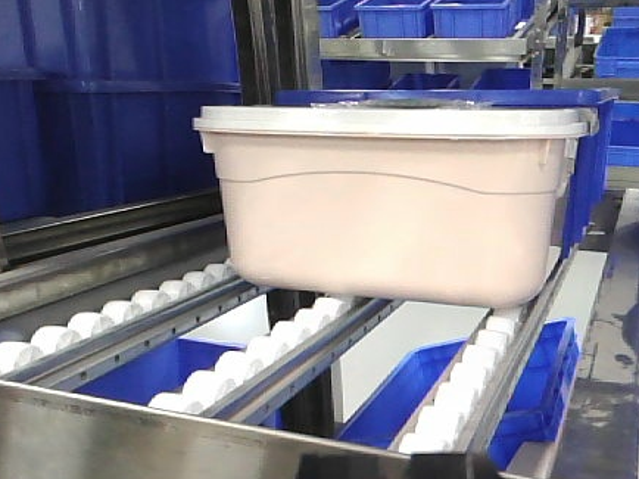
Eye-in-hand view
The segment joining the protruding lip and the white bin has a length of 5.9cm.
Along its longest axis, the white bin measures 27.7cm.
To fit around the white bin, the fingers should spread 15.1cm.
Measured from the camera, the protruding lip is 52.0cm away.
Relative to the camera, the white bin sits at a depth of 55.0cm.
